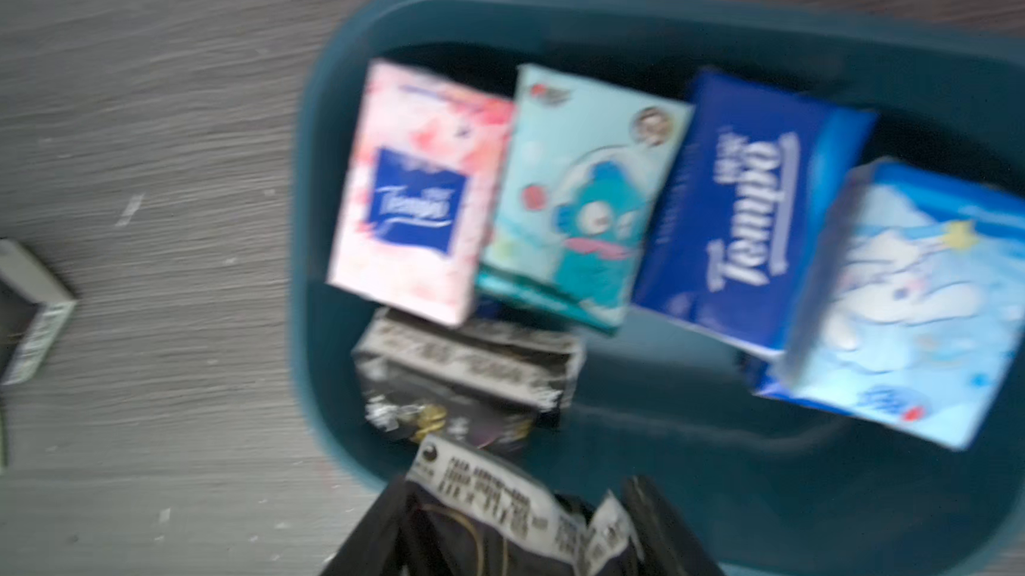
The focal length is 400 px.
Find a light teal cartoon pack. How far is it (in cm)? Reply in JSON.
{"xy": [596, 139], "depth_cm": 12.3}
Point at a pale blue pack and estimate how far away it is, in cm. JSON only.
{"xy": [941, 271], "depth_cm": 11.6}
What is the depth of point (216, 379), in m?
0.229
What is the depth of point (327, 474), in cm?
23.0
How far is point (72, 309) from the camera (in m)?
0.235
